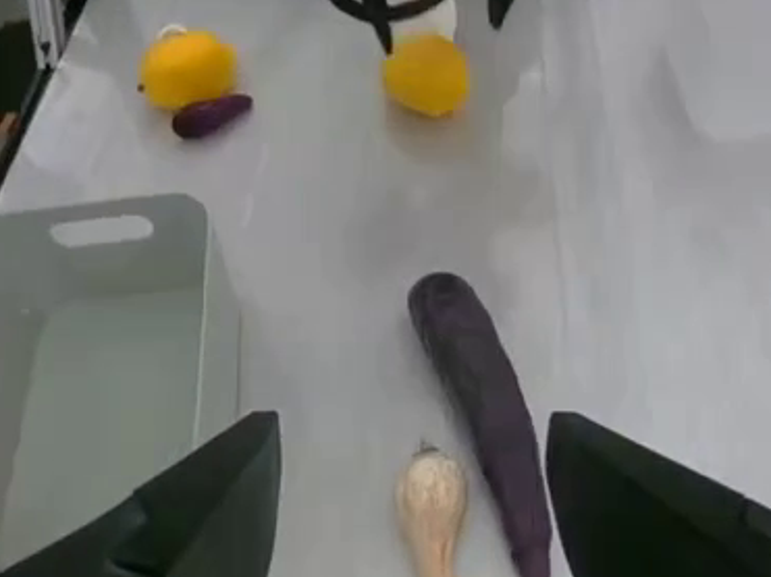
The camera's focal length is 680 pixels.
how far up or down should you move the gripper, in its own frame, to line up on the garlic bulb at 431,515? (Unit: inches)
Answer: Down by 5.2 inches
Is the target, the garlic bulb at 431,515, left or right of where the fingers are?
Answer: Right
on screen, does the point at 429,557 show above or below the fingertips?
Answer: Below
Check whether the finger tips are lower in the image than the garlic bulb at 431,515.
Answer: No
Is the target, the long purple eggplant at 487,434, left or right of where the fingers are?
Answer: Right
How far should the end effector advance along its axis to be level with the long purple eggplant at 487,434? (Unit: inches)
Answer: Roughly 7.4 inches
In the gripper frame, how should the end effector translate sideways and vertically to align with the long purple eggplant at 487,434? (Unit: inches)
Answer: Right by 2.0 inches; down by 4.2 inches
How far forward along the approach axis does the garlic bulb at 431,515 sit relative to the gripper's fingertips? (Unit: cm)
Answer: Roughly 15.8 centimeters
